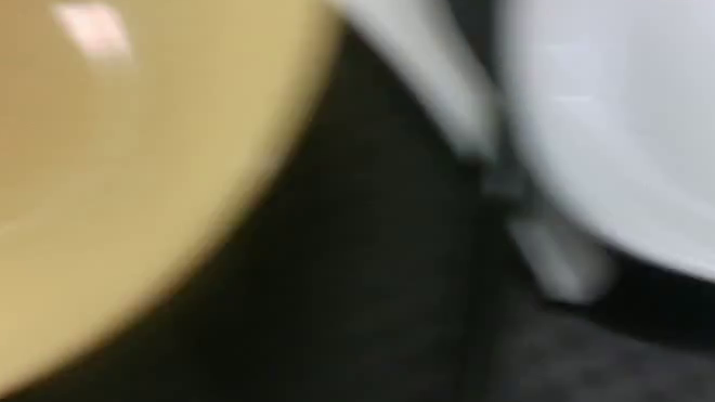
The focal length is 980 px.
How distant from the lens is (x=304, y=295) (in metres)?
0.261

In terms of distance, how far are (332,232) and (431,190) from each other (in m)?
0.030

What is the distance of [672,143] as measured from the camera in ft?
0.855

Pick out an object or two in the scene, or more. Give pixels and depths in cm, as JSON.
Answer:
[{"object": "white spoon", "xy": [414, 24], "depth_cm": 27.6}]

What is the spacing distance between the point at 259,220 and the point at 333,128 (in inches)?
1.33

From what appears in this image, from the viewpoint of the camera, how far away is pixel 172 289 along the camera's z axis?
0.267m

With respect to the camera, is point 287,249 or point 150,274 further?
point 287,249

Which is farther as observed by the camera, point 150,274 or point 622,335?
point 622,335

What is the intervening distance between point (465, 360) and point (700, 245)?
0.064 meters

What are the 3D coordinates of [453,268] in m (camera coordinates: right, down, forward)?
(0.025, 0.018, 0.259)

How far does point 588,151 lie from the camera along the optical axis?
0.244 meters

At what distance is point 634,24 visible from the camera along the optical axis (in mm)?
271

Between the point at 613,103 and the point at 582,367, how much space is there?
0.235ft

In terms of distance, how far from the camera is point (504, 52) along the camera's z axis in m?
0.282

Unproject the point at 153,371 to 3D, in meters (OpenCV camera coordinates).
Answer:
(-0.054, 0.045, 0.258)

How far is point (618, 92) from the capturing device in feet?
0.866

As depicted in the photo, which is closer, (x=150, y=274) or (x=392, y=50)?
(x=150, y=274)

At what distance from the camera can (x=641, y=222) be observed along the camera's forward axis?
229 mm
